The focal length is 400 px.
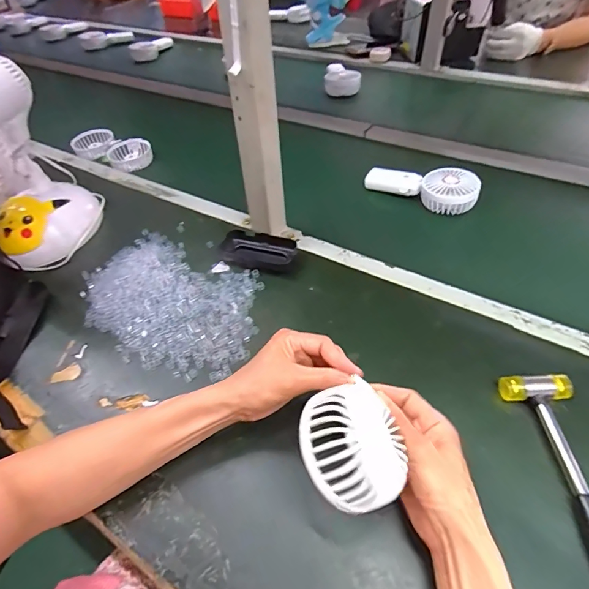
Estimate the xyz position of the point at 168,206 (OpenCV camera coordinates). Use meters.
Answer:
(-0.218, -0.153, 0.684)

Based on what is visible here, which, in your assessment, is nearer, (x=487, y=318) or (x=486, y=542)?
(x=486, y=542)

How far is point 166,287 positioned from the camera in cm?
54.2

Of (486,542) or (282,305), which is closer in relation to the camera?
(486,542)

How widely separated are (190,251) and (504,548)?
0.493m

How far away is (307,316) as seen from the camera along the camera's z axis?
1.686ft

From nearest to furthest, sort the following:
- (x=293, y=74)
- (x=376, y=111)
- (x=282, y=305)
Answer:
(x=282, y=305) < (x=293, y=74) < (x=376, y=111)

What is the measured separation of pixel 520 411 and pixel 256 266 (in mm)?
353

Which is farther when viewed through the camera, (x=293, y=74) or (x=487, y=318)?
(x=293, y=74)

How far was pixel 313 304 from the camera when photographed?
0.526 m

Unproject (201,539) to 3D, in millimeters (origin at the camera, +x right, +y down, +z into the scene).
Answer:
(-84, 217, 370)

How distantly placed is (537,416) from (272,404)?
0.848ft

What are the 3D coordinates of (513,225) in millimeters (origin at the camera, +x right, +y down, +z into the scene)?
(433, -138, 813)

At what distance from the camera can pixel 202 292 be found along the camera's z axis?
1.769 ft

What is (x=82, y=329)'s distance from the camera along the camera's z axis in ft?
1.709

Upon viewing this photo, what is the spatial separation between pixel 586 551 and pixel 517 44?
115.3 centimetres

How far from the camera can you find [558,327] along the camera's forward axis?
0.495 metres

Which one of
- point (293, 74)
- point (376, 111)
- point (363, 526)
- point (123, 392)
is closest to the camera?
point (363, 526)

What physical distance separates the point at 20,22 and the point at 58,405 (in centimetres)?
183.3

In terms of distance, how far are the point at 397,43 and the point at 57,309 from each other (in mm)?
1136

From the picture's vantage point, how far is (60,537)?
95.5cm

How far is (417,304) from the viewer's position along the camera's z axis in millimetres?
520

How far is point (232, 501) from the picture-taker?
0.388 meters
